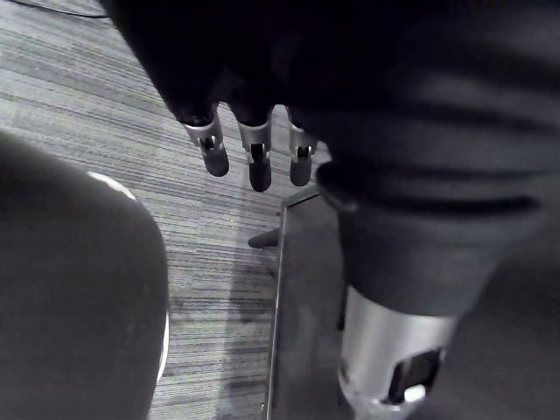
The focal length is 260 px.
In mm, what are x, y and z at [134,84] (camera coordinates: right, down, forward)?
(-324, -285, 562)

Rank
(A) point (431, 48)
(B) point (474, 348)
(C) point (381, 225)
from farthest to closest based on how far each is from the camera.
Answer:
1. (B) point (474, 348)
2. (C) point (381, 225)
3. (A) point (431, 48)

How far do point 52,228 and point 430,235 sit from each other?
0.174 metres

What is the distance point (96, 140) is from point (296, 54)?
0.599 metres

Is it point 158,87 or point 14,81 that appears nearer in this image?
point 158,87

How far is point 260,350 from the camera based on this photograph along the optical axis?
623mm

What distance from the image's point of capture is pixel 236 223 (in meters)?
0.626

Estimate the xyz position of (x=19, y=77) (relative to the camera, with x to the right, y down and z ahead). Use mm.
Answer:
(-496, -262, 482)

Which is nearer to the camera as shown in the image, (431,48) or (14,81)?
(431,48)

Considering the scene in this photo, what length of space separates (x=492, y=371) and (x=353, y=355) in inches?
4.76

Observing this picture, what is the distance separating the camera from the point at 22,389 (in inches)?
4.36

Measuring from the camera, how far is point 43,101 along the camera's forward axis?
494 millimetres

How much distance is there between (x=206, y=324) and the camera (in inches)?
22.62

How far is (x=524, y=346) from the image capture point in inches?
6.07

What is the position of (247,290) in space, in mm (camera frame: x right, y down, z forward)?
(-95, 167, 624)

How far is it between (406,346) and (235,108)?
11.9cm

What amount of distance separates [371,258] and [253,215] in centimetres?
57.5

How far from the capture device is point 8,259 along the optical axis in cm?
12.1

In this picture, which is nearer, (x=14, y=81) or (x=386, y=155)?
(x=386, y=155)

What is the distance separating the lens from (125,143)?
1.779ft

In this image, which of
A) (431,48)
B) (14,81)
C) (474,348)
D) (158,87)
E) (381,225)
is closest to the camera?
(431,48)

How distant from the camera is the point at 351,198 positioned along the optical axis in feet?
0.256

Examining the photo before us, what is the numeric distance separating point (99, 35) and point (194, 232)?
1.480ft
